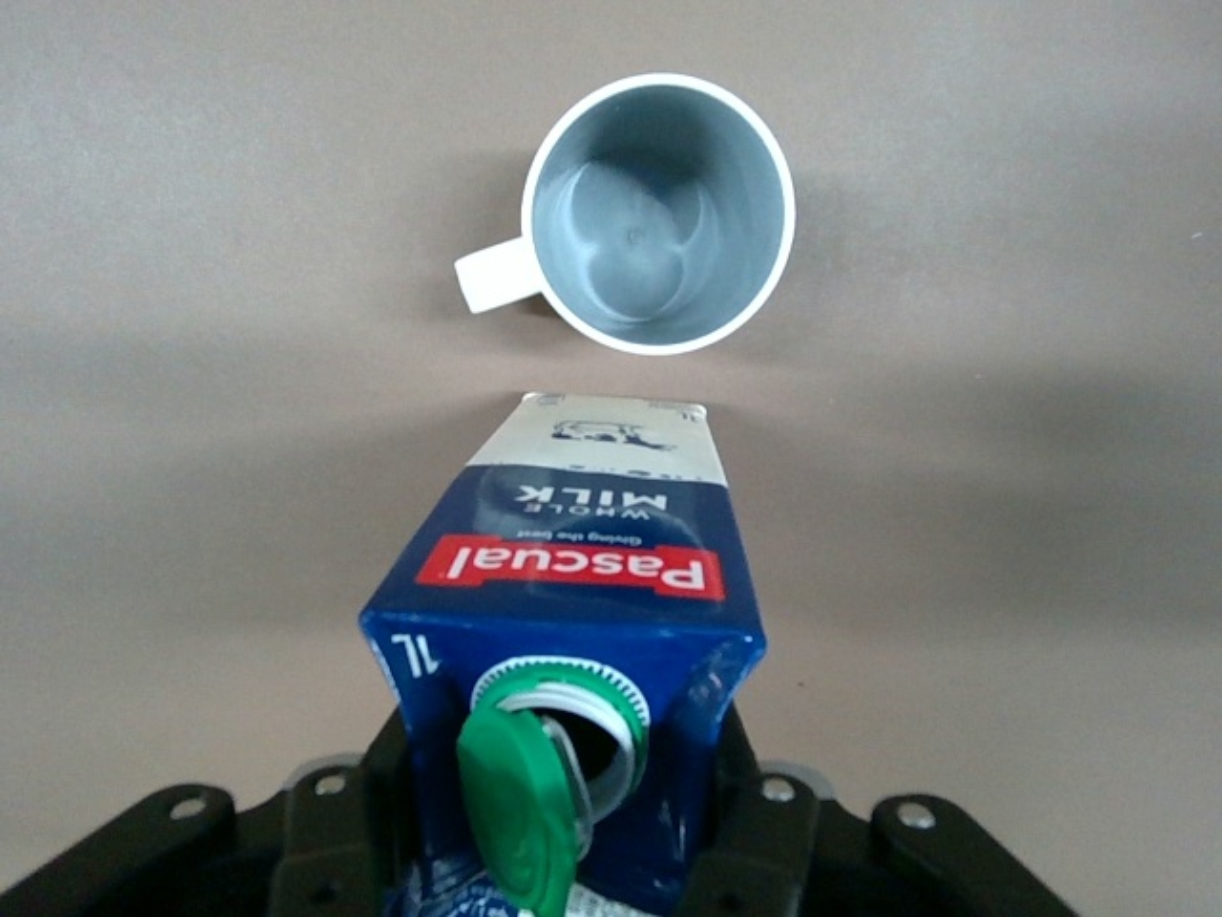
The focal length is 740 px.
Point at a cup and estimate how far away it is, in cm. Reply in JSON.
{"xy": [659, 211], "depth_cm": 31.1}
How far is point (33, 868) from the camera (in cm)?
37.5
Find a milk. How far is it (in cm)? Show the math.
Pixel: (573, 574)
Opposite edges: (379, 658), (763, 651)
Size in pixels = sqrt((763 - 379)^2 + (658 - 651)^2) = 384 px
Real size ≈ 6.5 cm
Distance = focal length * real size / size in pixels = 740 * 6.5 / 384 = 12.5 cm
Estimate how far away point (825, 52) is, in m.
0.300
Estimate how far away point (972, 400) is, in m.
0.339
